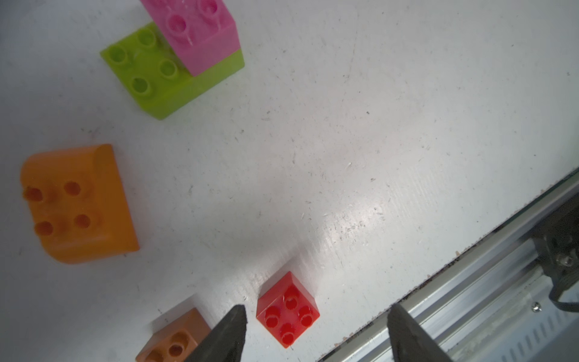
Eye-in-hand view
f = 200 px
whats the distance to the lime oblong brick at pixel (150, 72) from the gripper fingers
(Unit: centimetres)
14.4 cm
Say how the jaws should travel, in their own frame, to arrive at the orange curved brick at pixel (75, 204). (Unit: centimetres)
12.0 cm left, 3.7 cm up and 2.9 cm forward
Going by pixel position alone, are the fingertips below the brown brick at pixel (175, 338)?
no
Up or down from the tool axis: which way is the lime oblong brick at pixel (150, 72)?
up
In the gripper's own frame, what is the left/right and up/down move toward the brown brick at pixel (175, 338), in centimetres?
7.9 cm left and 3.7 cm down
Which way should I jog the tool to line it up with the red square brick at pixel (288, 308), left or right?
left
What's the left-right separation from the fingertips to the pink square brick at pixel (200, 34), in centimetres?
5.2 cm left
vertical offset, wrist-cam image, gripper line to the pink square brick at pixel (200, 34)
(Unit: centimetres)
10.9 cm up
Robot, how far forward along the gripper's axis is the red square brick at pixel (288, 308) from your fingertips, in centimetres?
2.3 cm
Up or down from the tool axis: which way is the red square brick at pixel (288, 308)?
down
